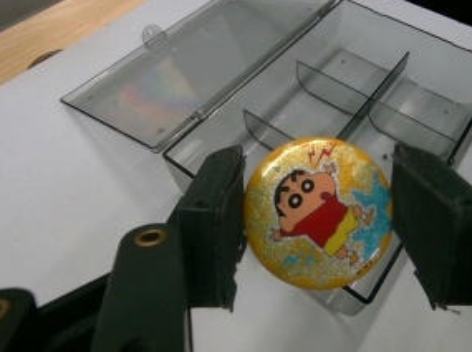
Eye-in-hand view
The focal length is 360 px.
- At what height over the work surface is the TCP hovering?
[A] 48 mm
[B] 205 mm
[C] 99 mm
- [C] 99 mm
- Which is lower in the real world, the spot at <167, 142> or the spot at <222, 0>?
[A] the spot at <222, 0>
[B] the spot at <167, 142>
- [A] the spot at <222, 0>
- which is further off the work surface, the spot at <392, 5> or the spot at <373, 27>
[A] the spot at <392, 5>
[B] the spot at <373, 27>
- [B] the spot at <373, 27>
